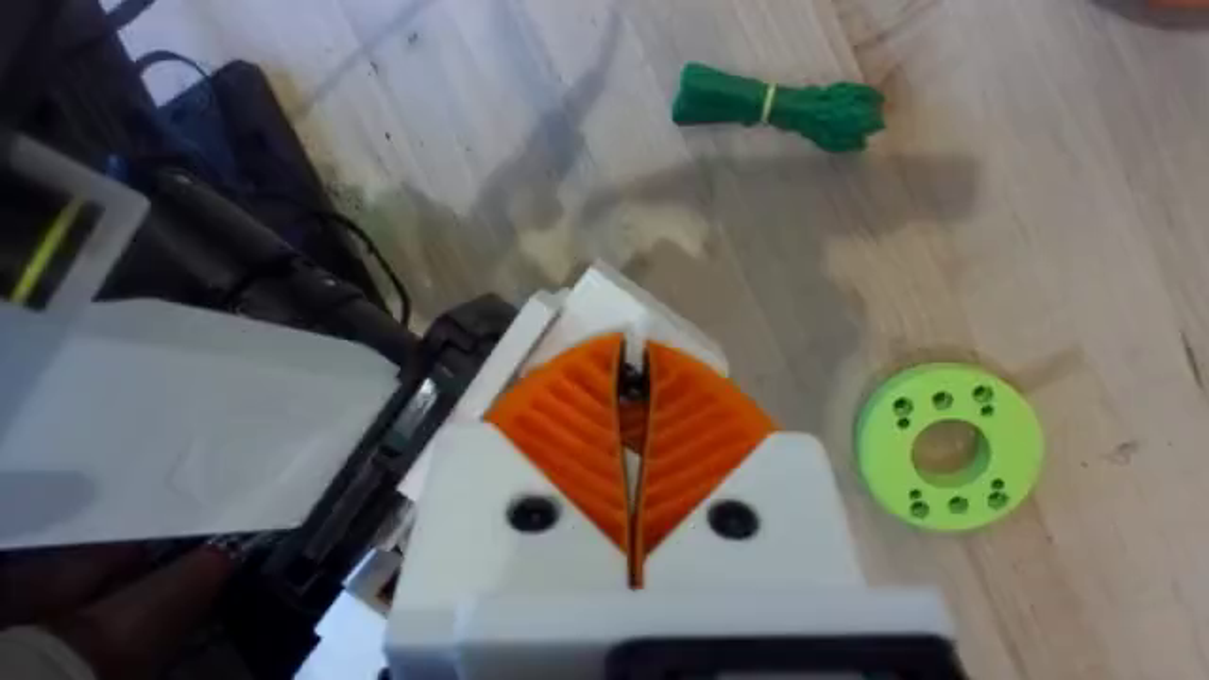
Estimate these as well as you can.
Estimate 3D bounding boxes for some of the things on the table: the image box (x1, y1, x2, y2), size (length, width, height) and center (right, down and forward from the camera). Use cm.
green rubber band bundle: [673, 62, 884, 153]; [9.6, 3.0, 2.4]; [8.3, -11.2, 33.3] cm
lime green plastic ring: [856, 363, 1045, 531]; [8.7, 8.7, 1.8]; [17.6, 5.3, 35.7] cm

